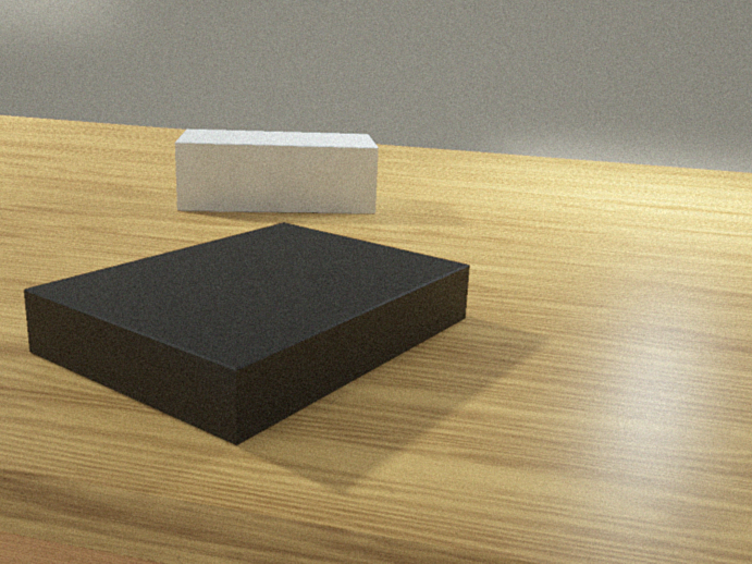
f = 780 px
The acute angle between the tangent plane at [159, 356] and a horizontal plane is 90 degrees.
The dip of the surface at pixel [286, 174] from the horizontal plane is 90 degrees.
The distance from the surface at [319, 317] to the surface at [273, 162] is 374 mm.
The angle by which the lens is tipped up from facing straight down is 72 degrees.
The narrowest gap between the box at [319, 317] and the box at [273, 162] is 181 mm.
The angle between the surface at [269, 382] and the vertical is 0 degrees.
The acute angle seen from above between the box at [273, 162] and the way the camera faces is 83 degrees.
